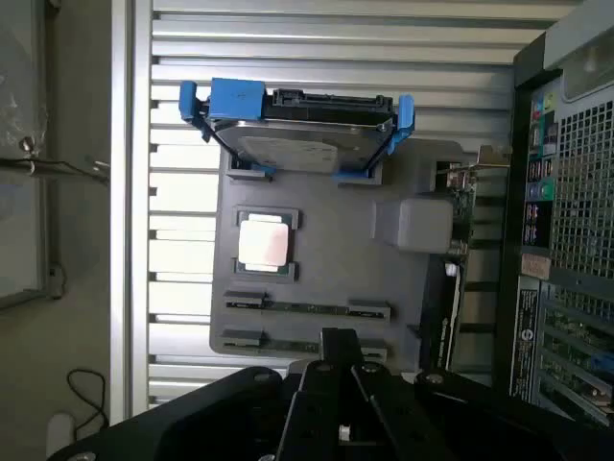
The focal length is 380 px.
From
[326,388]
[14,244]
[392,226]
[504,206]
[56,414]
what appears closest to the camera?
[326,388]

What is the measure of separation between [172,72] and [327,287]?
0.24 m

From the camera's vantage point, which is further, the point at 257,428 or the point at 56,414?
the point at 56,414

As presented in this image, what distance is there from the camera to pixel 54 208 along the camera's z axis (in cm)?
118.8

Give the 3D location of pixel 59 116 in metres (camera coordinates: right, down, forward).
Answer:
(-0.773, -0.370, 1.167)

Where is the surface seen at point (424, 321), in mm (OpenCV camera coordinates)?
(96, 70, 306)

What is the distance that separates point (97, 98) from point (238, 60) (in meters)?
1.03

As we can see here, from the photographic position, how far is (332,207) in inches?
13.37

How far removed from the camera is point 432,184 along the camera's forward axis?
0.31 metres

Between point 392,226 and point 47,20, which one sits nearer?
point 392,226

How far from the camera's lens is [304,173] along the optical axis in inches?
13.34

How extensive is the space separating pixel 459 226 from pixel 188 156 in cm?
24.3

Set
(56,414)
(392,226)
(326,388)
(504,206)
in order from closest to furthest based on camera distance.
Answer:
1. (326,388)
2. (392,226)
3. (504,206)
4. (56,414)

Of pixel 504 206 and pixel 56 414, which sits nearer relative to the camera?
pixel 504 206

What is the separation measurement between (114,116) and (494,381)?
42.8 centimetres

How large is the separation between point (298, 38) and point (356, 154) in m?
0.17

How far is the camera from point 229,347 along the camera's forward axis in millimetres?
344

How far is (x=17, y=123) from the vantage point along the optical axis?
107.9 cm

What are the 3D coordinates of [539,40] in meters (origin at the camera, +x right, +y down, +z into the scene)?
(0.177, -0.147, 0.283)

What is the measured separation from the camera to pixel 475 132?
343 mm

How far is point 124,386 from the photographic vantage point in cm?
36.0

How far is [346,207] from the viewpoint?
1.113 feet

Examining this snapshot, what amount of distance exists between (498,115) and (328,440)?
1.152ft
